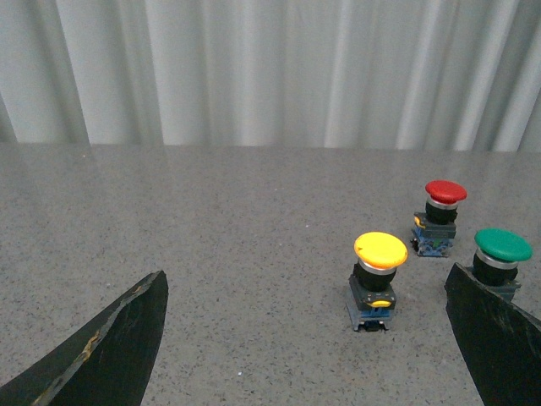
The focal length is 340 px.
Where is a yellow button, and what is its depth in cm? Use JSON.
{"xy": [380, 249], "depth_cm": 24.9}
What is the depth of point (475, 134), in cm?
64.4
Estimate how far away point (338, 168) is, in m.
0.57
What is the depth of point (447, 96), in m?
0.63
